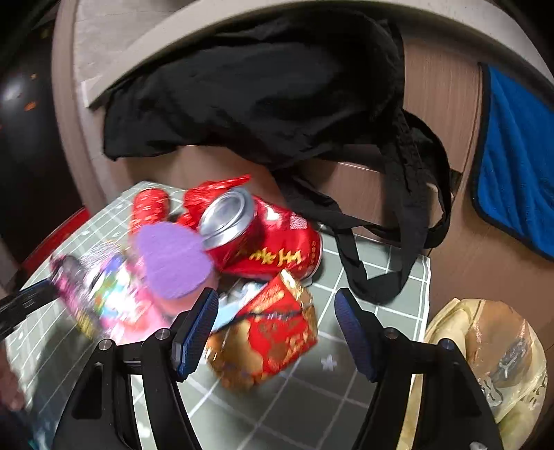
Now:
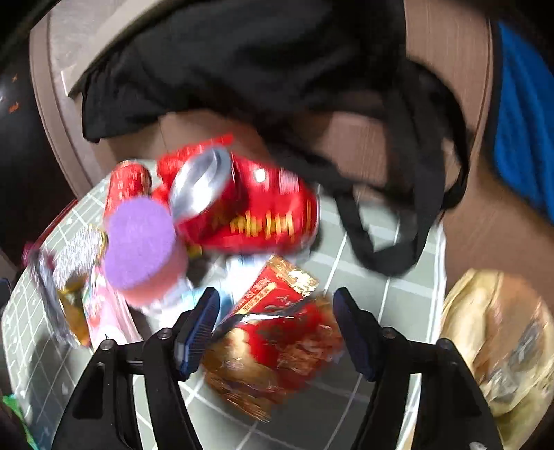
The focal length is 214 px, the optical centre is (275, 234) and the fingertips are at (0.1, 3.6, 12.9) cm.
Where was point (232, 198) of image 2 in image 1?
[252, 234]
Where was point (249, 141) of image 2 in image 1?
[263, 179]
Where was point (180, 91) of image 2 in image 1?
[203, 127]
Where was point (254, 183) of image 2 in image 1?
[270, 222]
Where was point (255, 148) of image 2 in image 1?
[268, 187]
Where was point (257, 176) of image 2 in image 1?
[272, 215]
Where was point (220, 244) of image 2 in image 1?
[240, 270]
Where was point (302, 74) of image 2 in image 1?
[312, 126]
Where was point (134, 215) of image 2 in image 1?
[165, 239]
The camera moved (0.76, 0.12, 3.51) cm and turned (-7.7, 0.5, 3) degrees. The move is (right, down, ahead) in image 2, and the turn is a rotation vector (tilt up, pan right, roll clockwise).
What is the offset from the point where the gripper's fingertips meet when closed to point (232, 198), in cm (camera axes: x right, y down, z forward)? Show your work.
Match in image 1: (252, 234)
Lens distortion: small
Corrected for the turn = (252, 234) rotated by (7.7, -0.5, -3) degrees = (249, 206)
Shift in x = 249 - 232 = 17 px
Pixels from centre = 249 - 275 = -26 px
Depth = (focal length × move right - pixels from centre × move ahead) / shift = (214 × 0.76 - (-26) × 3.51) / 17 = (162.64 - (-91.26)) / 17 = 253.9 / 17 = 14.9 cm
Right of the camera = (x - centre x) × depth / focal length = (232 - 275) × 14.9 / 214 = -3.0 cm
Down from the camera = (y - centre y) × depth / focal length = (198 - 234) × 14.9 / 214 = -2.5 cm
Offset = (right, down, depth) - fingertips = (-3.0, -2.5, 14.9) - (0.1, 3.6, 12.9) = (-3.1, -6.1, 2.0) cm
Between the fingers? no
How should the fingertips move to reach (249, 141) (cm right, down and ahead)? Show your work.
Match in image 1: (263, 179)
Lens distortion: small
Corrected for the turn = (263, 179) rotated by (7.7, -0.5, -3) degrees = (257, 148)
Shift in x = 257 - 249 = 8 px, too small to triangulate
Depth by eye ≈ 24.7 cm
Right of the camera ≈ -3.2 cm
Down from the camera ≈ -11.7 cm
Offset = (right, down, depth) - fingertips = (-3.2, -11.7, 24.7) - (0.1, 3.6, 12.9) = (-3.3, -15.3, 11.8) cm
Between the fingers? no
